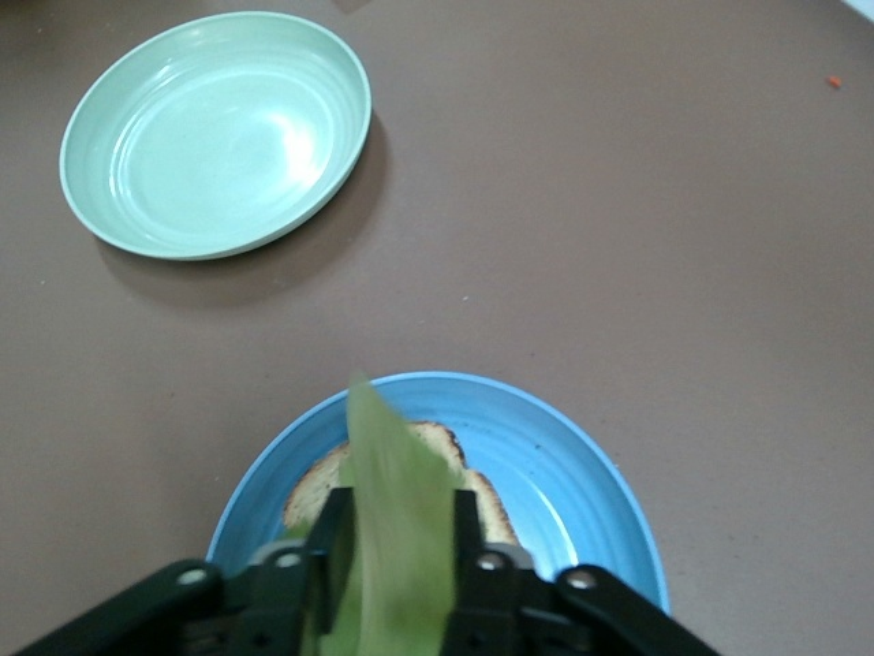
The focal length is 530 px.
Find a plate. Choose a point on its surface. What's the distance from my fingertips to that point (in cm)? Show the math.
Where the fingertips would meet: pixel (405, 522), depth ≈ 16.4 cm
Plate: pixel (223, 130), depth ≈ 34.6 cm
Ahead = object depth - fingertip depth = 34.6 - 16.4 = 18.2 cm
Right of the fingertips ≈ -13.2 cm
Down from the fingertips ≈ -19.1 cm
Distance = sqrt(ahead^2 + right^2 + down^2) = sqrt(18.2^2 + (-13.2)^2 + (-19.1)^2) = 29.5 cm
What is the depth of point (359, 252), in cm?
31.8
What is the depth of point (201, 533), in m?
0.26
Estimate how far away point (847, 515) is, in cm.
24.6
